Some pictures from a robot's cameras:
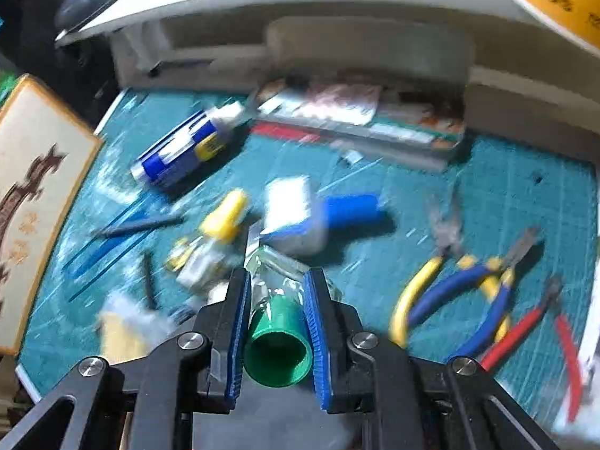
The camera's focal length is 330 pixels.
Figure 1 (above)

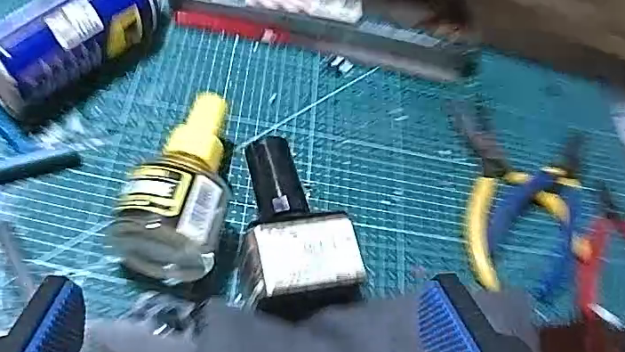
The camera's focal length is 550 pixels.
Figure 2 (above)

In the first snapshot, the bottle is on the left.
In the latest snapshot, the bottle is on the left.
